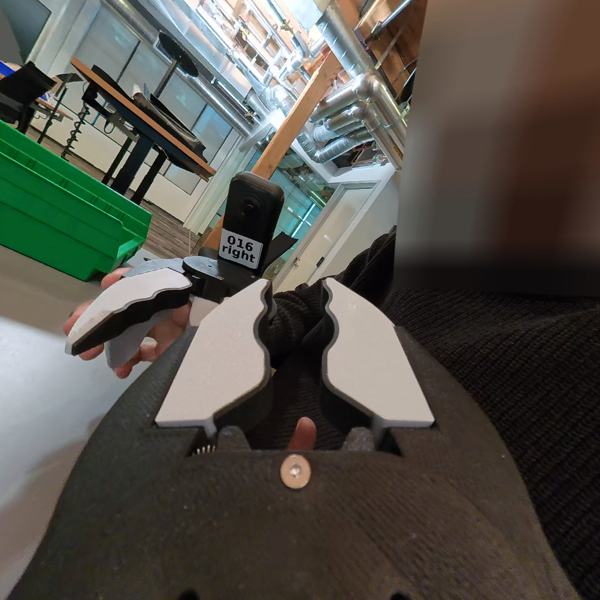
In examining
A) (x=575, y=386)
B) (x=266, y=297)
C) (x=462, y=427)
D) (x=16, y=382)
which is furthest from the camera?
(x=16, y=382)

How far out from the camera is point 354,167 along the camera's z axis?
3997 mm

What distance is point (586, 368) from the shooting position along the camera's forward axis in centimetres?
14.9

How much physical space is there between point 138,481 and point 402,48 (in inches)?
150.70

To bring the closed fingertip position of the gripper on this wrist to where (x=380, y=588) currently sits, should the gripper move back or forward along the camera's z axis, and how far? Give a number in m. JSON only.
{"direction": "back", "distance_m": 0.107}

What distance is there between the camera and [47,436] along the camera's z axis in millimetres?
168

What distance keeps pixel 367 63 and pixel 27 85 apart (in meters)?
3.13

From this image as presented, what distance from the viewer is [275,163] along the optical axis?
9.110ft

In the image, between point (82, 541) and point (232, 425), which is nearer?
point (82, 541)

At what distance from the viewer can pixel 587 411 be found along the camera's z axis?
14.0cm

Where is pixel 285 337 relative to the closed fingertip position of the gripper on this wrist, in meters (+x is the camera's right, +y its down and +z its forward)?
(-0.023, 0.069, 0.257)

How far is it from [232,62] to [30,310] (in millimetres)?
5546

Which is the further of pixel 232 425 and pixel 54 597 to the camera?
pixel 232 425

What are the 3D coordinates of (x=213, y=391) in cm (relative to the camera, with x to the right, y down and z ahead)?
(-2.4, 2.5, 7.0)

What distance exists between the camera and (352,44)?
2.20 m

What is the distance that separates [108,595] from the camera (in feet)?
0.12

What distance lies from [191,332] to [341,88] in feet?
10.49

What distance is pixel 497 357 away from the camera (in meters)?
0.18

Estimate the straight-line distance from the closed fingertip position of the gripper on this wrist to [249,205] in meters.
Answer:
0.10

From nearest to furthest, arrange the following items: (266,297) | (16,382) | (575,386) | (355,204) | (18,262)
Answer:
(266,297)
(575,386)
(16,382)
(18,262)
(355,204)

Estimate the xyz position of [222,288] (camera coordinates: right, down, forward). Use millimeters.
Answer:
(-62, -9, 201)

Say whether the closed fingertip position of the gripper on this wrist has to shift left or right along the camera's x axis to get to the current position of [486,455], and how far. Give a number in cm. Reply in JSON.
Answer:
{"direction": "right", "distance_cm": 4.2}

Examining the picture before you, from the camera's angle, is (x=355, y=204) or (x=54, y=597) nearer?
(x=54, y=597)

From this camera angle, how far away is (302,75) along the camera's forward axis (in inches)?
134.49

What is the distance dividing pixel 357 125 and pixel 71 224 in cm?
331.4

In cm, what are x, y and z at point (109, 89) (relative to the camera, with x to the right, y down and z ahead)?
(-95.6, -105.4, 126.1)
